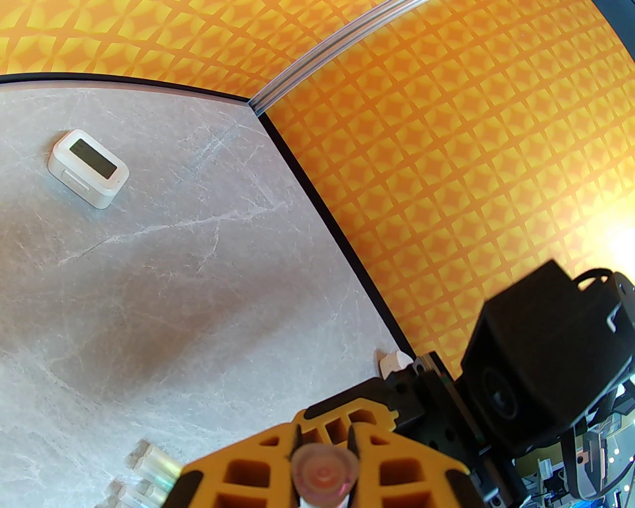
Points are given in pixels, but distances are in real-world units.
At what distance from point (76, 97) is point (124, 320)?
0.943 feet

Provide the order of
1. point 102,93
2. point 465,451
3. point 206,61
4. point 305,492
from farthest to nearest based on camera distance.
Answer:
1. point 206,61
2. point 102,93
3. point 465,451
4. point 305,492

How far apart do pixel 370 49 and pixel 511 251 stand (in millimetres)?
539

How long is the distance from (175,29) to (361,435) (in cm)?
52.7

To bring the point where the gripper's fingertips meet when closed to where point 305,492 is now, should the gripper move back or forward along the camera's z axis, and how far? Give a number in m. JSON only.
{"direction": "back", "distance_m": 0.030}

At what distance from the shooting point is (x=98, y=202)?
26.1cm

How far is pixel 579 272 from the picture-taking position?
0.576 metres

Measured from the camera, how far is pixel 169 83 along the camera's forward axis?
0.456m

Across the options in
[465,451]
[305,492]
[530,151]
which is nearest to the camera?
[305,492]

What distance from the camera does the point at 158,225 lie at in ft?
1.080

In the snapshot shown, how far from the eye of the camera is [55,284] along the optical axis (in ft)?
0.670

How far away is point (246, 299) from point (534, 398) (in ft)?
1.167

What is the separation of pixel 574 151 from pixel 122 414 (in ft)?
2.789

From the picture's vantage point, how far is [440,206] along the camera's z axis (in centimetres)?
66.5

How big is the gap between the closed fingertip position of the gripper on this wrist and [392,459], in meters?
0.034

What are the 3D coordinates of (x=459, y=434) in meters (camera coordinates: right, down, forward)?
(0.061, 0.071, 0.119)

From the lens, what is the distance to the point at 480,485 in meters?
0.107

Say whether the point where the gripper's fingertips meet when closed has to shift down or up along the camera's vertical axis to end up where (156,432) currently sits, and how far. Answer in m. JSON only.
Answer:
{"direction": "down", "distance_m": 0.089}

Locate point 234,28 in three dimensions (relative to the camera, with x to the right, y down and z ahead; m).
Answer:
(-0.136, -0.397, 0.427)

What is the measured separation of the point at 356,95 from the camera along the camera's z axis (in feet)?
2.143

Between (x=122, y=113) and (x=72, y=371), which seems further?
(x=122, y=113)

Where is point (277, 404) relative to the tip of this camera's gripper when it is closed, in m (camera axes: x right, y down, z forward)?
(-0.038, 0.107, 0.258)

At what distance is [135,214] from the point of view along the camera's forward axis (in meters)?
0.308

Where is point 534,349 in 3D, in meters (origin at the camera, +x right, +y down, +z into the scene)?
(0.053, 0.020, 0.066)

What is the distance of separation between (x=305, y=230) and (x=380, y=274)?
0.247 metres

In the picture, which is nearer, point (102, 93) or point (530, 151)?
point (102, 93)

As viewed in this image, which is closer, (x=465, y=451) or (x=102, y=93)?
(x=465, y=451)
